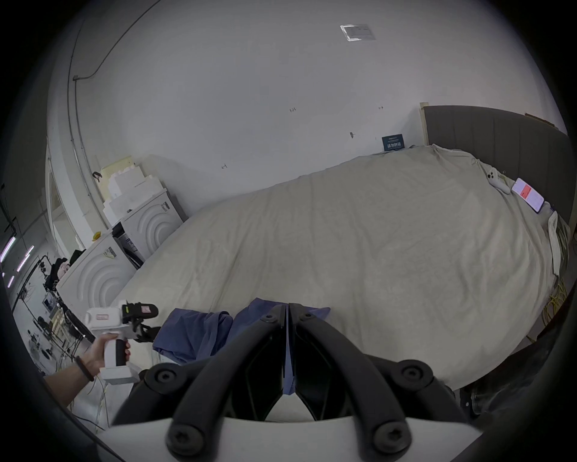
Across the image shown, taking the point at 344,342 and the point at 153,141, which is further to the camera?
the point at 153,141

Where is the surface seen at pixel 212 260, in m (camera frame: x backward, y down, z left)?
(-0.572, 0.105, 0.277)

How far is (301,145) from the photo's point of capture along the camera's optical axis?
1.107 m

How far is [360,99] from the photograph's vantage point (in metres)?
0.874

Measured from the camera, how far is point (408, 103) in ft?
2.638

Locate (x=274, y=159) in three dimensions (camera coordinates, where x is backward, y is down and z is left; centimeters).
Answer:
(-117.5, -52.6, 10.6)

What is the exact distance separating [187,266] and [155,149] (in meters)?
1.359

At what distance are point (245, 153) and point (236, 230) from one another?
0.749 meters

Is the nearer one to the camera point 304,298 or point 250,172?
point 304,298

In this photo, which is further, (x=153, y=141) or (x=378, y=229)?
(x=153, y=141)

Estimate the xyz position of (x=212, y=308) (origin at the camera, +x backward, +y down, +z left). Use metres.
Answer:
(-0.382, 0.197, 0.194)

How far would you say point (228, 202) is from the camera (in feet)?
3.871

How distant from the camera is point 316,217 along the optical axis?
0.574 metres

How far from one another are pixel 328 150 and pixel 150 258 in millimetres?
1400

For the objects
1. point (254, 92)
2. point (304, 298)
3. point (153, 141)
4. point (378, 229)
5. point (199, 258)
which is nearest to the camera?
point (304, 298)

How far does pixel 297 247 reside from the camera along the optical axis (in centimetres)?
47.4

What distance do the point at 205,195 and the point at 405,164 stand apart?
1503mm

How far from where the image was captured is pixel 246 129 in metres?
1.068

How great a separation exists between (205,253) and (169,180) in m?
1.199

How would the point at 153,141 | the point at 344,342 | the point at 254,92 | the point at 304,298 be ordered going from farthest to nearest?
the point at 153,141, the point at 254,92, the point at 304,298, the point at 344,342

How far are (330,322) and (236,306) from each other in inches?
8.66

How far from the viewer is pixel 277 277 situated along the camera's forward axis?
40.7 centimetres

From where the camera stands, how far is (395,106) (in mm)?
843
